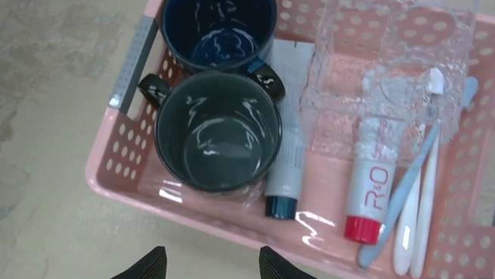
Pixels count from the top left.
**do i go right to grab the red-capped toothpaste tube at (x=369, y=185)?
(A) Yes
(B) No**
(A) Yes

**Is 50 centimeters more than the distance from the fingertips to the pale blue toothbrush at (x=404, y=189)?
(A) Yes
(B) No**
(A) Yes

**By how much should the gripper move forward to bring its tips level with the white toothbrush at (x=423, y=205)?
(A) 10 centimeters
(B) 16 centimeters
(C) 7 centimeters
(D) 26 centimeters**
(A) 10 centimeters

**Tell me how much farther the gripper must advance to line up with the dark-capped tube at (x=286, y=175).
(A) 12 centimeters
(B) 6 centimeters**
(A) 12 centimeters

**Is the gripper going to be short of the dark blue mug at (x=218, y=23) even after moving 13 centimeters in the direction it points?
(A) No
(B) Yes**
(B) Yes

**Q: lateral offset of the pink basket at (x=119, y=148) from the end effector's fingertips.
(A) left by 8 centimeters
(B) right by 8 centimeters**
(A) left by 8 centimeters

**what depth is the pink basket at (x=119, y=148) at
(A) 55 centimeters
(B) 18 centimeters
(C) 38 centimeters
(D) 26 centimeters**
(D) 26 centimeters

